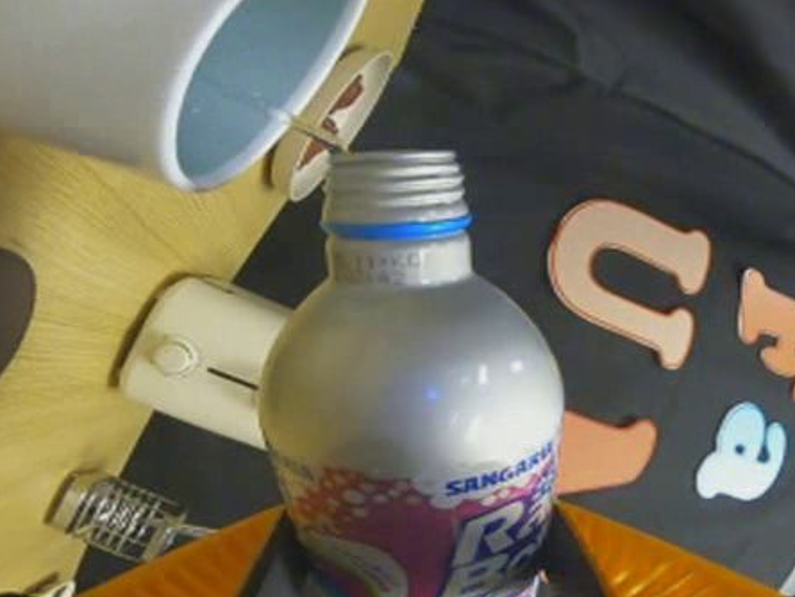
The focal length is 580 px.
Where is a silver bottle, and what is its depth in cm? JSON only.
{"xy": [413, 397], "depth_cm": 9.8}
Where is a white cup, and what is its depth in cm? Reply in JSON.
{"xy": [111, 22], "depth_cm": 7.9}
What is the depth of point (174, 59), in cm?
8.1
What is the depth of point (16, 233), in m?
0.18
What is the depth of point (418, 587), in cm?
11.4
